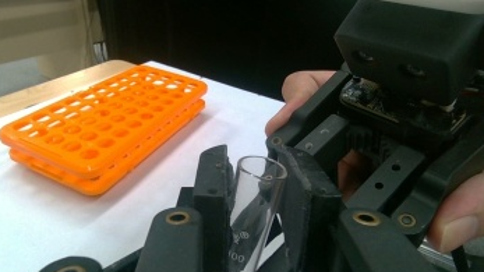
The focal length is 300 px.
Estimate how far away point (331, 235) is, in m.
0.076
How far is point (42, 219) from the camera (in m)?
0.281
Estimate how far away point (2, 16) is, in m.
1.339
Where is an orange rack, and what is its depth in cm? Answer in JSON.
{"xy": [81, 141], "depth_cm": 30.0}
